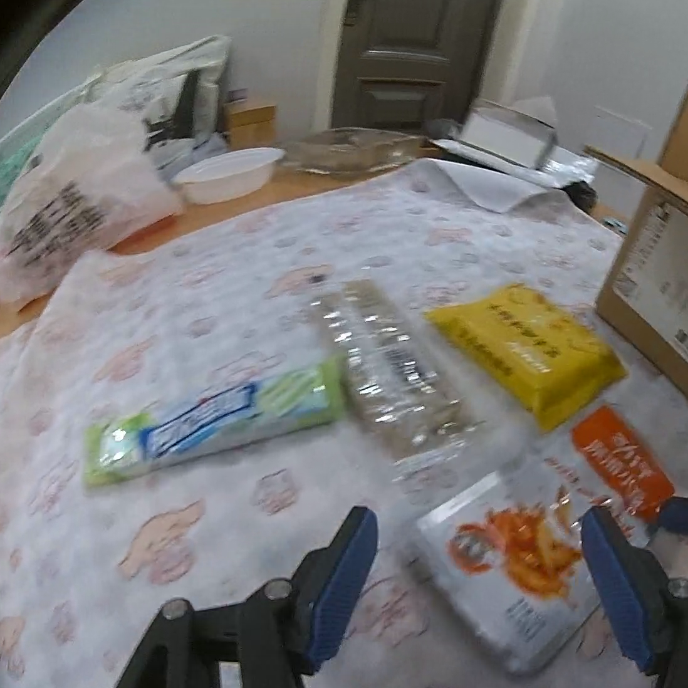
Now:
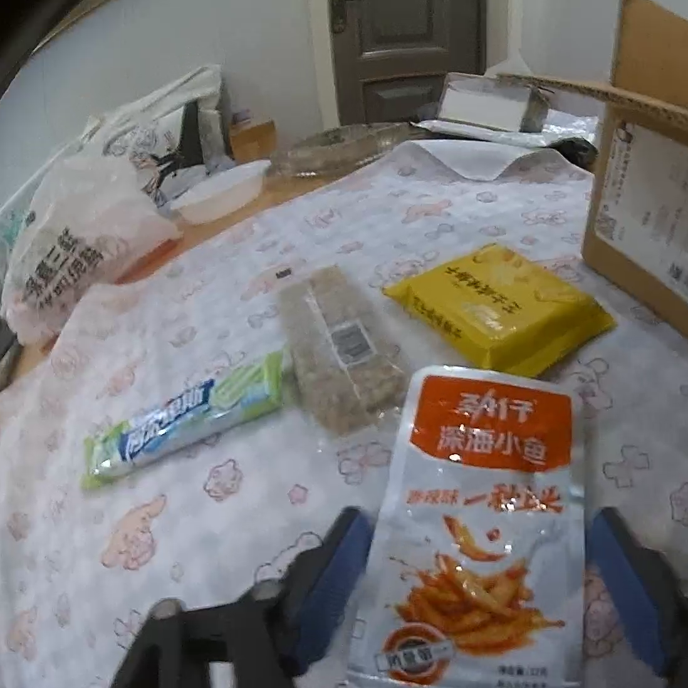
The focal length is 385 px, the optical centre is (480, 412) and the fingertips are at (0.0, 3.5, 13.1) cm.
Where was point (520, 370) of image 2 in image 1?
[561, 409]
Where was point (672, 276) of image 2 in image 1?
[678, 339]
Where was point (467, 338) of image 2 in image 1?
[517, 376]
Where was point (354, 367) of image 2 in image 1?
[414, 389]
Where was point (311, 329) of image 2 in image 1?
[361, 344]
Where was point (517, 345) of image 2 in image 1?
[560, 388]
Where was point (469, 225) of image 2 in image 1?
[491, 258]
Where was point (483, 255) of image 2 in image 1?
[517, 295]
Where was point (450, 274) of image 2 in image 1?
[494, 311]
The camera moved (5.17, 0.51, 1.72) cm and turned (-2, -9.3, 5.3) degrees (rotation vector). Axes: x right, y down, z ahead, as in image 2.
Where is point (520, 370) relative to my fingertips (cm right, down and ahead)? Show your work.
In image 1: (561, 409)
Lens distortion: small
With the camera's turn undone = (561, 409) rotated by (2, 9.3, -5.3) degrees = (628, 384)
Shift in x = 628 − 520 = 108 px
Pixels from centre = 628 − 480 = 148 px
Depth = (focal length × move right − pixels from centre × move ahead) ÷ shift = (385 × 5.17 − 148 × 1.72) ÷ 108 = (1990.45 − 254.56) ÷ 108 = 1735.89 ÷ 108 = 16.1 cm
Right of the camera = (x − centre x) × depth ÷ focal length = (520 − 480) × 16.1 ÷ 385 = 1.7 cm
Down from the camera = (y − centre y) × depth ÷ focal length = (370 − 412) × 16.1 ÷ 385 = -1.8 cm
Offset = (right, down, depth) − fingertips = (1.7, -1.8, 16.1) − (0.0, 3.5, 13.1) = (1.7, -5.3, 3.0) cm
Between the fingers? no
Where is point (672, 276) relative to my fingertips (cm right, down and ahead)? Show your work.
In image 1: (678, 339)
Lens distortion: large, but it has little effect on this depth
With the camera's turn undone = (678, 339) rotated by (2, 9.3, -5.3) degrees = (758, 293)
Shift in x = 758 − 672 = 86 px
Pixels from centre = 758 − 480 = 278 px
Depth = (focal length × move right − pixels from centre × move ahead) ÷ shift = (385 × 5.17 − 278 × 1.72) ÷ 86 = (1990.45 − 478.16) ÷ 86 = 1512.29 ÷ 86 = 17.6 cm
Right of the camera ≈ 10.2 cm
Down from the camera ≈ -7.2 cm
Offset = (right, down, depth) − fingertips = (10.2, -7.2, 17.6) − (0.0, 3.5, 13.1) = (10.2, -10.7, 4.5) cm
Between the fingers? no
